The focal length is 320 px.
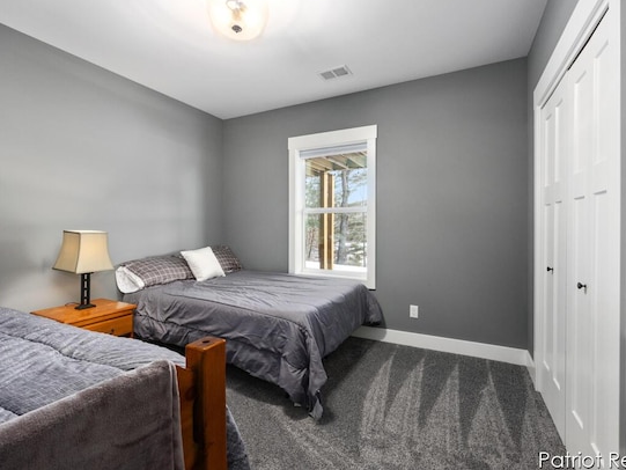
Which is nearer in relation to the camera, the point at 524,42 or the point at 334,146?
the point at 524,42

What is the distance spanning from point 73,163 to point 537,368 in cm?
392

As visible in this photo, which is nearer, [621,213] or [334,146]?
[621,213]

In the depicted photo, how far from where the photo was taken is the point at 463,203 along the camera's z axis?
9.39ft

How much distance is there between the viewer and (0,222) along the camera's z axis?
2.25 m

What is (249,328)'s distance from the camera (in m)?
2.12

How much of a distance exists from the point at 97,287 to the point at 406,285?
2876 millimetres

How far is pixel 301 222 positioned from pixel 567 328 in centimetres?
267

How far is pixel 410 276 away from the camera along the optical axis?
310 centimetres

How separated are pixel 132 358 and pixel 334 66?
270 centimetres

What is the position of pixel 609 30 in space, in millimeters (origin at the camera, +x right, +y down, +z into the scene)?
(1044, -720, 1111)

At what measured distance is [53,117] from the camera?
99.9 inches

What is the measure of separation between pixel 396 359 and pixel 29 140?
3406 millimetres

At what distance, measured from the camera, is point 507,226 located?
269 centimetres

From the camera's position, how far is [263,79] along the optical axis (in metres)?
3.06

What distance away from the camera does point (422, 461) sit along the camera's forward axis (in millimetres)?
1553

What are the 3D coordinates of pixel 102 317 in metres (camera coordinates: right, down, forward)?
(-1.55, 0.61, 2.34)

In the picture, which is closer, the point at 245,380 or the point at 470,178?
the point at 245,380

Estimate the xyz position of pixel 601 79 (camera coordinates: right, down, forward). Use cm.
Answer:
(115, -62, 126)

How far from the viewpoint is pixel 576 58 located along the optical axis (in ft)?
4.98

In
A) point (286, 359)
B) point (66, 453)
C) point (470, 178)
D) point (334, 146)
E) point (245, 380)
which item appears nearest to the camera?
point (66, 453)

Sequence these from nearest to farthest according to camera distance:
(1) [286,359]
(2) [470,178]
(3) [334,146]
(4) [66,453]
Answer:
(4) [66,453], (1) [286,359], (2) [470,178], (3) [334,146]

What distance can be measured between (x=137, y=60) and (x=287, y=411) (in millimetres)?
3031
